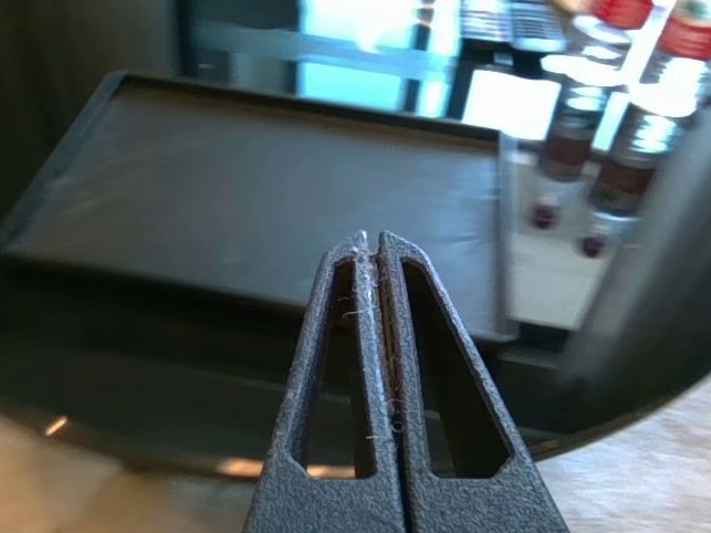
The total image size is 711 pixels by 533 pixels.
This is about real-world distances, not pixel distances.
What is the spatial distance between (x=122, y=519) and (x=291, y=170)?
48.4 cm

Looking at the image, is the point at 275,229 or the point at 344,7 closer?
the point at 275,229

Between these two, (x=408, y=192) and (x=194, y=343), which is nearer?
(x=194, y=343)

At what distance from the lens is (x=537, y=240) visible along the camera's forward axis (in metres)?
0.564

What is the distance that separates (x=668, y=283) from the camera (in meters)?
0.543

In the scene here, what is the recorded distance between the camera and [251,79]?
2.271 feet

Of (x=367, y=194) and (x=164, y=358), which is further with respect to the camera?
(x=367, y=194)

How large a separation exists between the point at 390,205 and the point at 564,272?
13.9 centimetres

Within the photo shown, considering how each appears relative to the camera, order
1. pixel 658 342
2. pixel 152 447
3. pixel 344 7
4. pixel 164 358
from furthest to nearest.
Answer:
pixel 344 7 → pixel 658 342 → pixel 164 358 → pixel 152 447

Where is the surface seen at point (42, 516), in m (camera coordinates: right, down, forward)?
(-0.363, 0.290, 0.800)

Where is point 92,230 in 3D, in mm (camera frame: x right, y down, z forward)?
(-193, -26, 517)

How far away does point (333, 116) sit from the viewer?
0.643 meters

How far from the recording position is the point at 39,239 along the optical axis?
50.6cm

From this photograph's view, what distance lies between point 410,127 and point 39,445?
60.4 centimetres

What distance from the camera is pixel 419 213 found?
0.560 meters

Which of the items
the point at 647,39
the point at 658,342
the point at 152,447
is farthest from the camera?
the point at 647,39

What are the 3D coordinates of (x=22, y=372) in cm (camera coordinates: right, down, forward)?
(-20.2, 6.4, 42.2)

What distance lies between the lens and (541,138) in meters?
0.665

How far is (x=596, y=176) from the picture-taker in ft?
2.074

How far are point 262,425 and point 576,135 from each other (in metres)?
0.422

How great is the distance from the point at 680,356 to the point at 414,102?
1.091 ft

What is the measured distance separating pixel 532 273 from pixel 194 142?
29.4 cm

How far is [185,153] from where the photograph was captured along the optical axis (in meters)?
0.589
